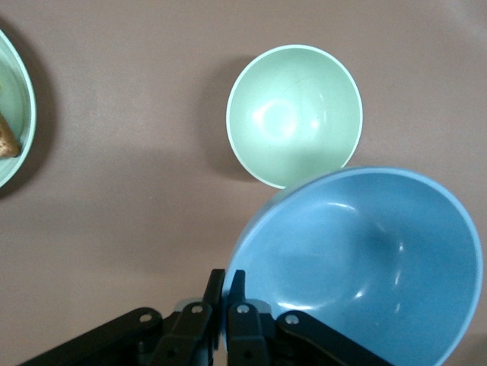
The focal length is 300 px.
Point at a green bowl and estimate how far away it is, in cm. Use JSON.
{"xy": [294, 116], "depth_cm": 32.7}
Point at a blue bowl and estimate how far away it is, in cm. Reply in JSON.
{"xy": [367, 249], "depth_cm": 19.3}
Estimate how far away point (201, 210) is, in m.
0.335
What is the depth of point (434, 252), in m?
0.170
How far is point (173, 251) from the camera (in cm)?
33.6
